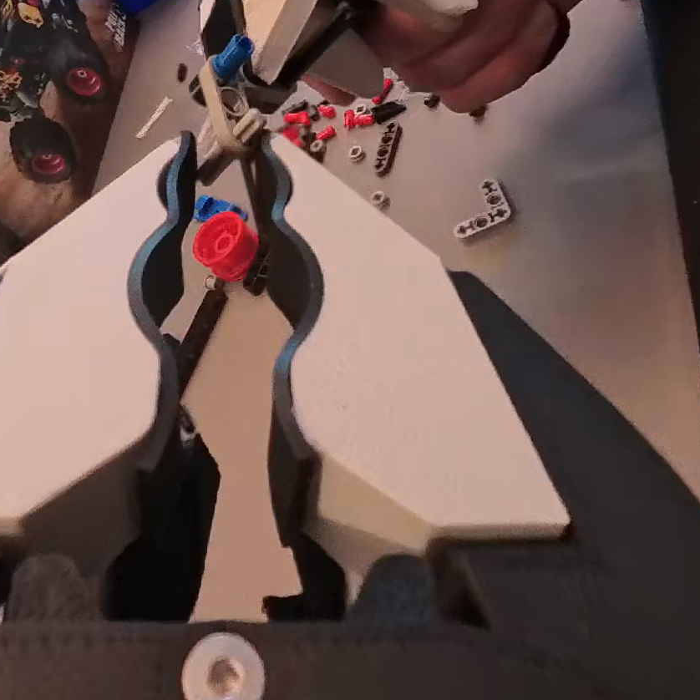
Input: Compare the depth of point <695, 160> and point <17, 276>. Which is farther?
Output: point <695, 160>
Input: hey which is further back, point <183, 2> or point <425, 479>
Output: point <183, 2>
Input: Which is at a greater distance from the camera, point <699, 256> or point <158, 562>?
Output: point <158, 562>
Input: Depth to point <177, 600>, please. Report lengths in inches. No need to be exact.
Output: 11 in
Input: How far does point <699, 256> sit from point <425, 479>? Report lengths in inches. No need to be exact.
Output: 7 in
